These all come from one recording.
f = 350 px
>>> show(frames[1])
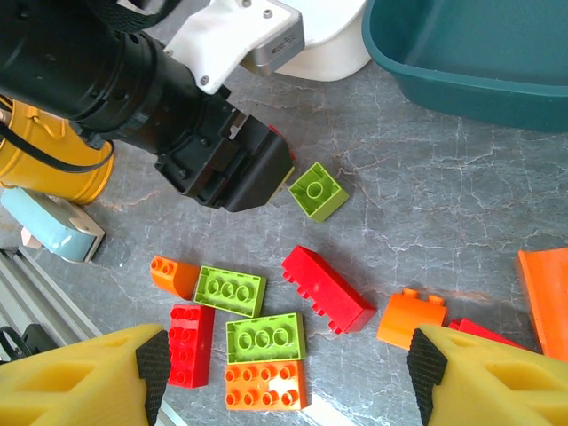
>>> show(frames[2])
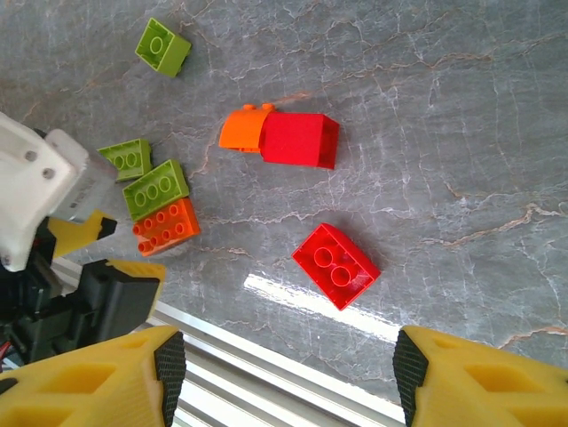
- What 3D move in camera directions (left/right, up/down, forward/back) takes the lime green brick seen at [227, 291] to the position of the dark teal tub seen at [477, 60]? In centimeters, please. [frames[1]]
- right by 18.5 cm; up by 17.4 cm; back by 4.4 cm
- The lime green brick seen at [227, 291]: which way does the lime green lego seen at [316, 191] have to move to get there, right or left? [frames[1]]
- left
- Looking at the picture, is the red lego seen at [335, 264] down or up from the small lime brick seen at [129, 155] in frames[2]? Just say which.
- down
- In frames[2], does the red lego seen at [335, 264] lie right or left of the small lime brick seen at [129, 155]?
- right
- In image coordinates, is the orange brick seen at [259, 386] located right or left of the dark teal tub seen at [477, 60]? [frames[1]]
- left
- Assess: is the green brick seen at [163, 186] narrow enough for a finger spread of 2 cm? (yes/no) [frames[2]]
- no
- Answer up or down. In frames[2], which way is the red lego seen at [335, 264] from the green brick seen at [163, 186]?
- down
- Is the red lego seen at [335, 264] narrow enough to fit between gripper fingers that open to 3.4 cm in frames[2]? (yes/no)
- no
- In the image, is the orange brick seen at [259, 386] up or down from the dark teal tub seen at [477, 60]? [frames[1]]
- down
